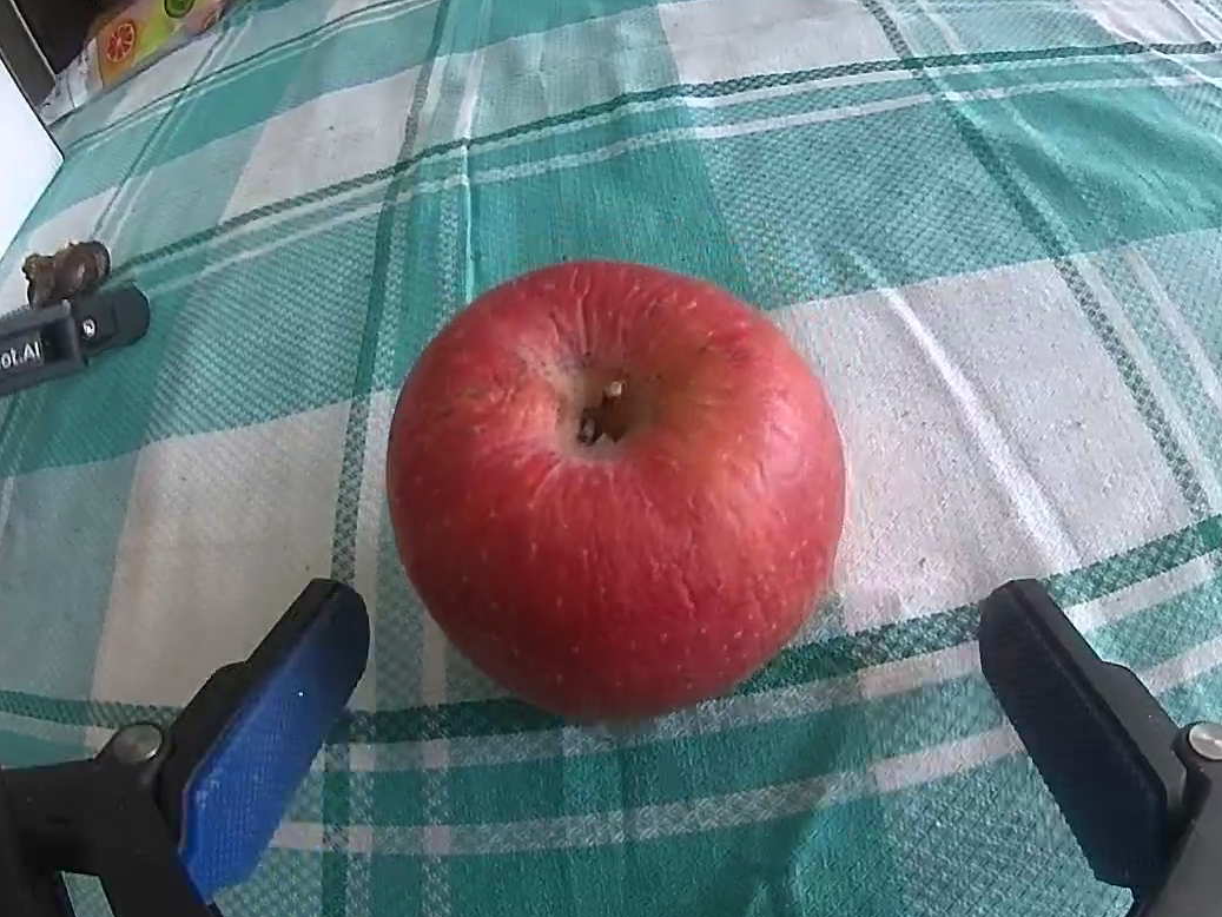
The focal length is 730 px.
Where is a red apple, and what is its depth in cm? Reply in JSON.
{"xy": [615, 500], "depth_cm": 8.0}
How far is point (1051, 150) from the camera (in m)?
0.183
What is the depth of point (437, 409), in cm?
8.8
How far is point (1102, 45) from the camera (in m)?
0.216
